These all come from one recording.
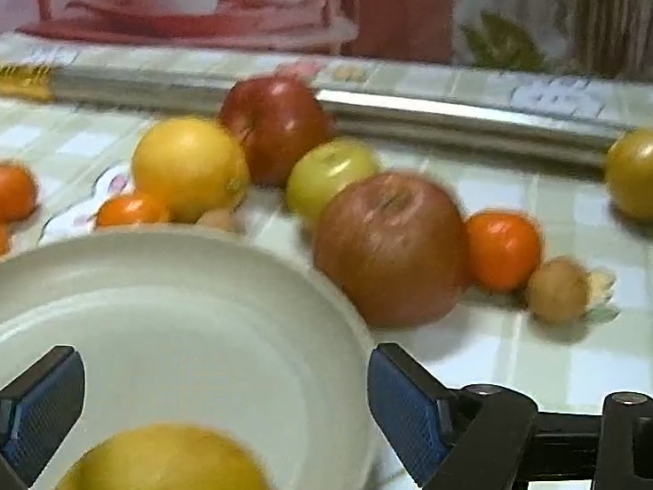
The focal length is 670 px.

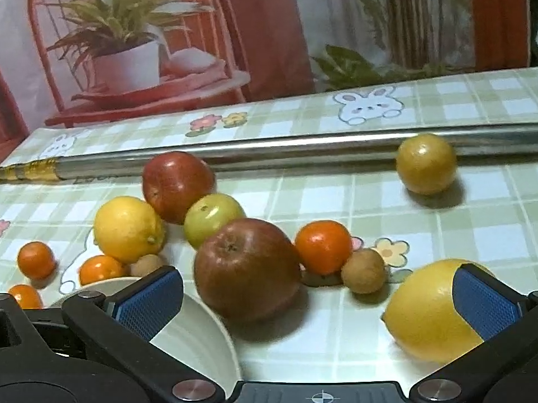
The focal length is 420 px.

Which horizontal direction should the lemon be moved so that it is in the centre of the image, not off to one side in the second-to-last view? right
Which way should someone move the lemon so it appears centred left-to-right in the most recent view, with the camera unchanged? left
